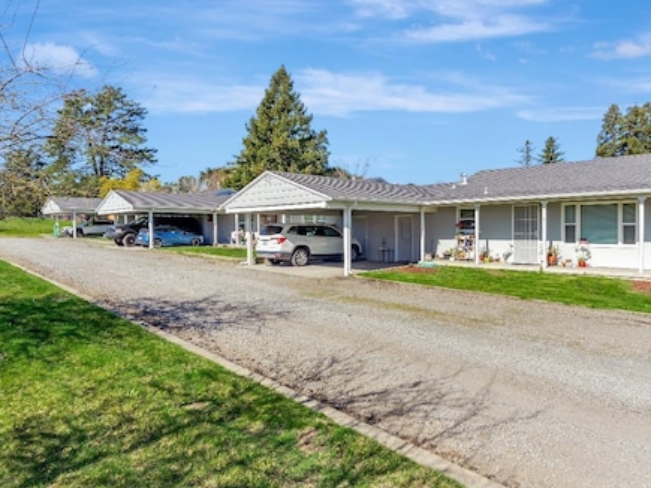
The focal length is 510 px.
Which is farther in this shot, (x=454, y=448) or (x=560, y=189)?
(x=560, y=189)

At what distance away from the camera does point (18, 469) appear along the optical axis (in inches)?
151

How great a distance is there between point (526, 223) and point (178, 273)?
41.3ft

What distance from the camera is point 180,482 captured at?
355cm

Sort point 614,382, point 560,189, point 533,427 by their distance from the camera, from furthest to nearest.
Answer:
point 560,189 > point 614,382 > point 533,427

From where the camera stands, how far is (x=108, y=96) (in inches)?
191

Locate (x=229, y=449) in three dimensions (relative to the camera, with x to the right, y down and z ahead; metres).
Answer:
(-0.72, 1.58, 4.04)

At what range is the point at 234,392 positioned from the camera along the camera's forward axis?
5327 mm

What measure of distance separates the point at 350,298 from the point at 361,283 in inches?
118

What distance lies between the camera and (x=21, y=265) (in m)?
18.7

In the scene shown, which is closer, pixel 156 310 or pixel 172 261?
pixel 156 310

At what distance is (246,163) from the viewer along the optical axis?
5293cm

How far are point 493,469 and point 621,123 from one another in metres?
56.8

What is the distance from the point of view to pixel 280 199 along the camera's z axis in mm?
19334

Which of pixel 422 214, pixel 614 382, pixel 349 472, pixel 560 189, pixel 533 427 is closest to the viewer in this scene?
pixel 349 472

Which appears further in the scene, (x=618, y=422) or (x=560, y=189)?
(x=560, y=189)

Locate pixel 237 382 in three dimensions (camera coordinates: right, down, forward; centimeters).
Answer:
(-93, 149, 565)

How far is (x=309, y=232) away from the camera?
21172 millimetres

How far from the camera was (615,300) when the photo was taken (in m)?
11.4

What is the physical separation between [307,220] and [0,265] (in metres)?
13.9

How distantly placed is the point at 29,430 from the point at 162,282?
1066 centimetres

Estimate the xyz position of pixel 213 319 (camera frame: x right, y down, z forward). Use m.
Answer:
(-2.02, 1.38, 9.62)

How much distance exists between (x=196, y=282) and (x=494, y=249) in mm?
11389
